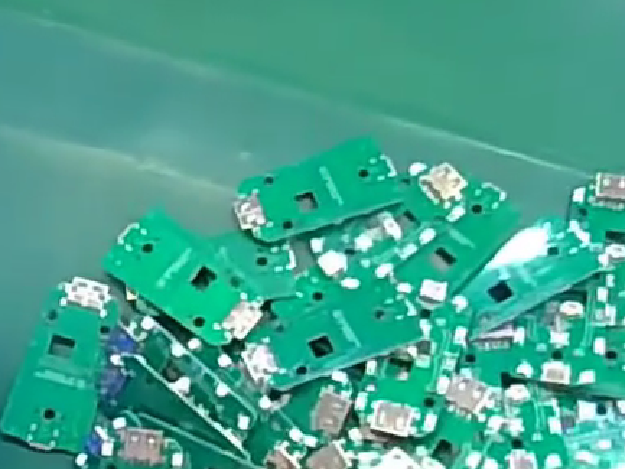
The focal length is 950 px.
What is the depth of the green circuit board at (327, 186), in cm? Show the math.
Opposite edges: (236, 224), (395, 167)
Physical span ≈ 6.6 cm
Span in the image = √((395 - 236)² + (224 - 167)²) = 169 px
Distance = focal length × physical span / span in the image = 950 × 6.6 / 169 = 37.1 cm
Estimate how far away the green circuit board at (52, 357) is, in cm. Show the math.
Opposite edges: (95, 280), (37, 451)
Physical span ≈ 6.7 cm
Span in the image = √((95 - 37)² + (451 - 280)²) = 181 px
Distance = focal length × physical span / span in the image = 950 × 6.7 / 181 = 35.2 cm
